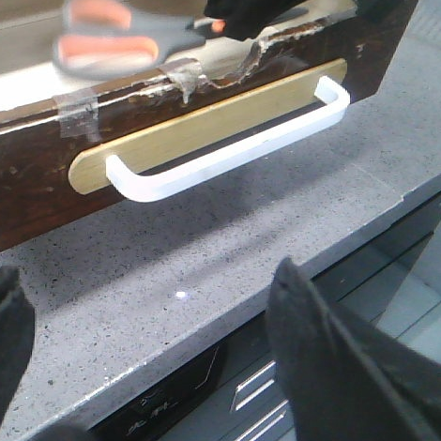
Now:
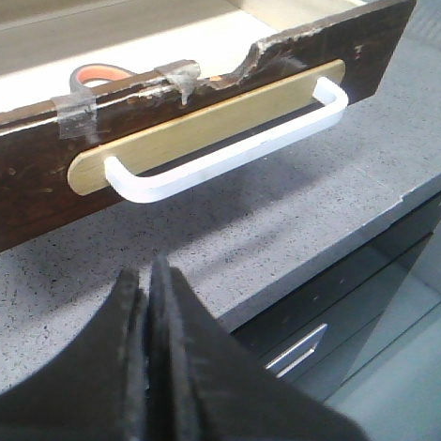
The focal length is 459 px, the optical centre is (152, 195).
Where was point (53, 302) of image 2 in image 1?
[53, 301]
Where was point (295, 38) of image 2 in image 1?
[296, 37]
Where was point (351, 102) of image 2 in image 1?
[352, 101]
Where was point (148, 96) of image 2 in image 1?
[150, 94]
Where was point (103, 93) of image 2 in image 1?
[105, 91]
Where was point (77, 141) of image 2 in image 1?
[78, 140]
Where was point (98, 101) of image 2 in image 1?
[99, 100]
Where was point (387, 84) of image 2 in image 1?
[388, 84]
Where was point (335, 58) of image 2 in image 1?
[337, 57]
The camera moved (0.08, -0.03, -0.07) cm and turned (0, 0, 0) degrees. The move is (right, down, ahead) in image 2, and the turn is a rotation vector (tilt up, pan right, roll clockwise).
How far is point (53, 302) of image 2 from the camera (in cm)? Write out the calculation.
Match in image 1: (53, 301)
Lens distortion: small
Corrected for the turn = (53, 301) rotated by (0, 0, 0) degrees = (53, 301)
Disparity in y = 301 − 302 = -1 px, too small to triangulate
Depth by eye ≈ 35.8 cm
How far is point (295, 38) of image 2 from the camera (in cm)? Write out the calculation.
Match in image 1: (296, 37)
Lens distortion: small
Corrected for the turn = (296, 37) rotated by (0, 0, 0) degrees = (296, 37)
Disparity in x = 296 − 295 = 1 px, too small to triangulate
Depth by eye ≈ 26.6 cm
